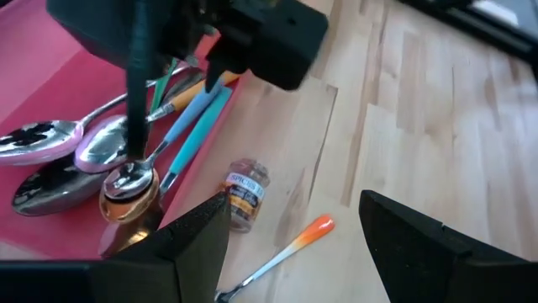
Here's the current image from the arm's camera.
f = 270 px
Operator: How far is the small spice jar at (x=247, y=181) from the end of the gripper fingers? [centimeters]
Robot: about 11.8 centimetres
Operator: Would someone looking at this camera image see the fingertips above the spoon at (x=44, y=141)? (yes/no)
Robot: no
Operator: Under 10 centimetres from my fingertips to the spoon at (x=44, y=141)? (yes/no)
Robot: no
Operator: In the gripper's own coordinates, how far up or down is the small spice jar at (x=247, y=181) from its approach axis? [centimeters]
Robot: down 4.2 centimetres
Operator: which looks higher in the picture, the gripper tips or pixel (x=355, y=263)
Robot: the gripper tips
